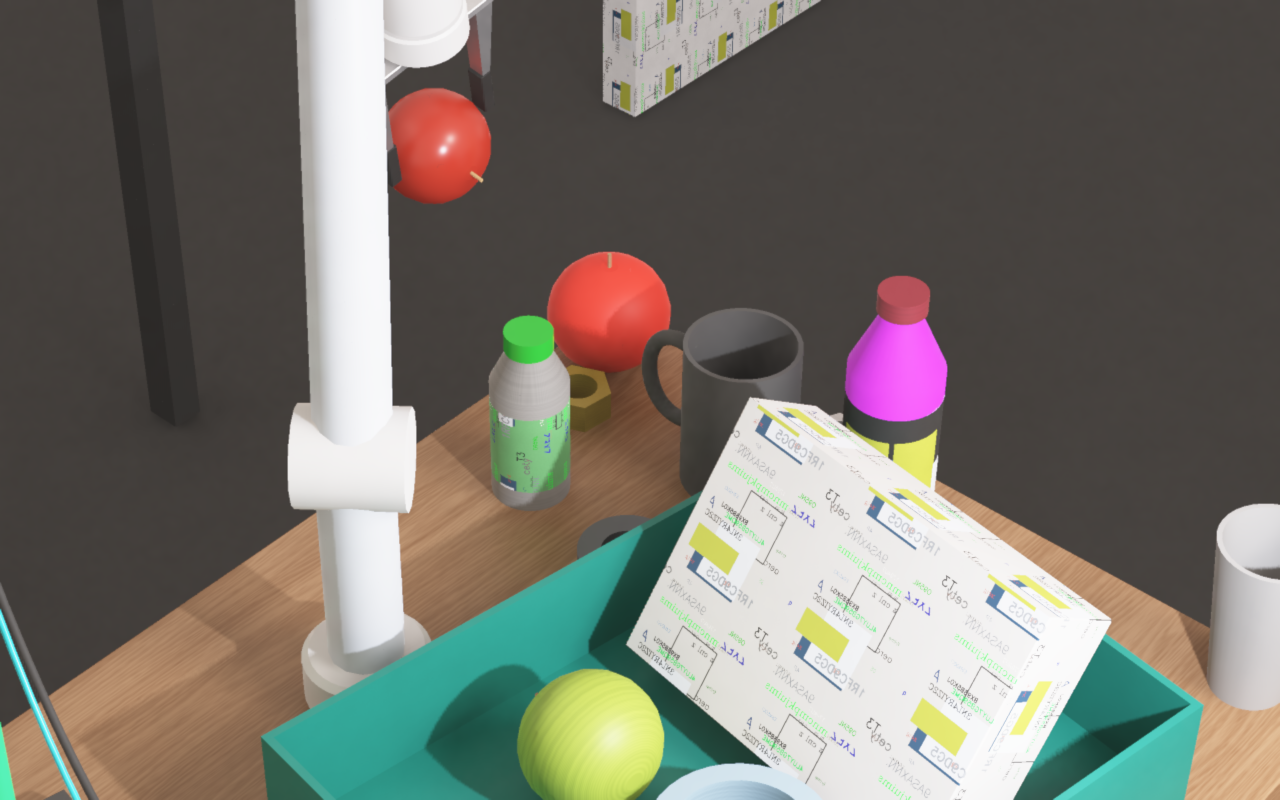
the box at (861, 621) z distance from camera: 1.44m
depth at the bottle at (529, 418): 1.63m
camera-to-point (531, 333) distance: 1.62m
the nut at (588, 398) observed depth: 1.73m
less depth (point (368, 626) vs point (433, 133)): point (368, 626)
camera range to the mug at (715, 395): 1.63m
